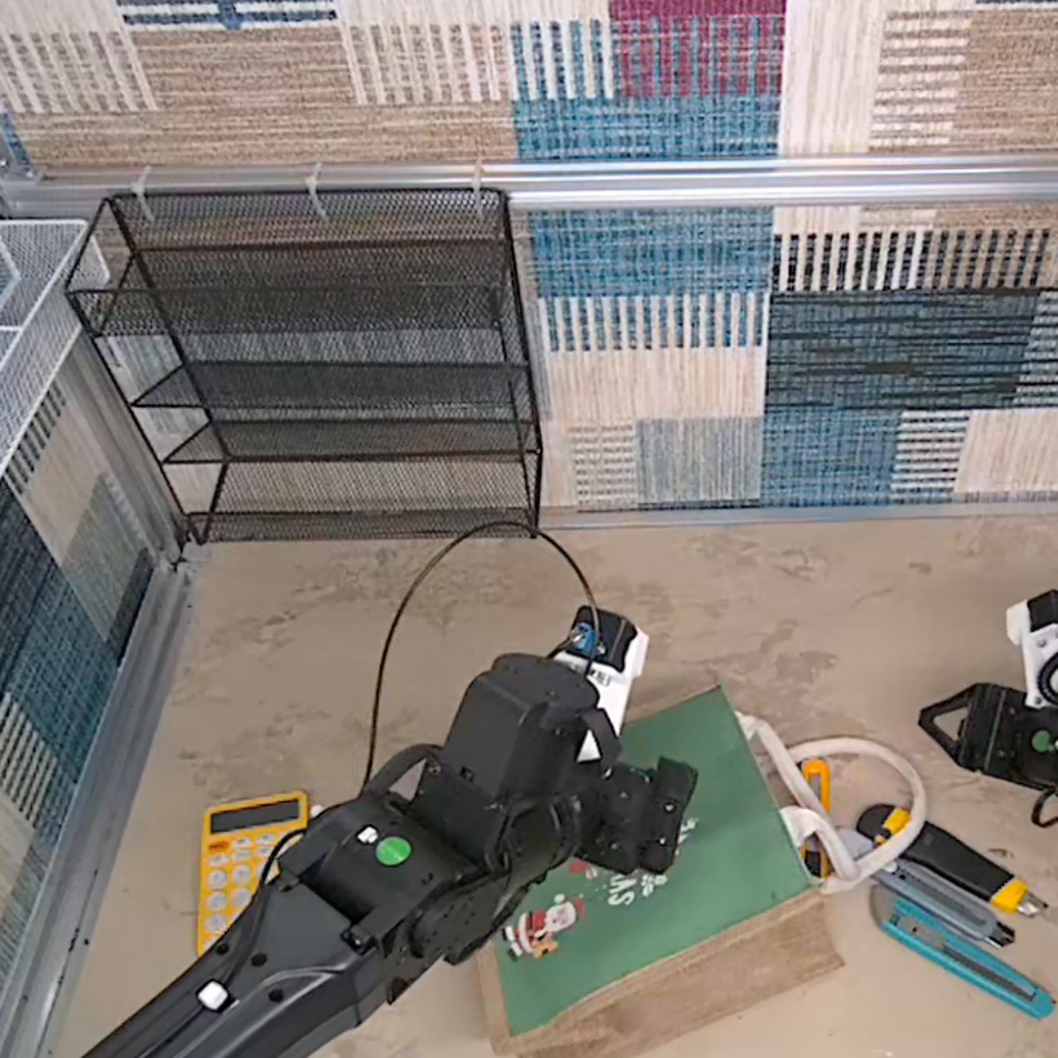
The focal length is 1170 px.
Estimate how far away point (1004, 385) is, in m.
1.155
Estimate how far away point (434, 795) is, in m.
0.575
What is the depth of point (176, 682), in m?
1.118
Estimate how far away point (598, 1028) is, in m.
0.821
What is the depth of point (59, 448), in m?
1.069
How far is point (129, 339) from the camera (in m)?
1.094
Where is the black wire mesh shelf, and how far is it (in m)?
(291, 362), 1.114 m
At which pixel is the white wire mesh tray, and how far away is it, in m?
(17, 291), 0.937 m
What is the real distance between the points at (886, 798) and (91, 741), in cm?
75.4
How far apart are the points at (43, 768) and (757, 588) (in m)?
0.680
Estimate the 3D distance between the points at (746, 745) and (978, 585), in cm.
39.7
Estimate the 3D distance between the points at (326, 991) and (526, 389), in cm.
73.2
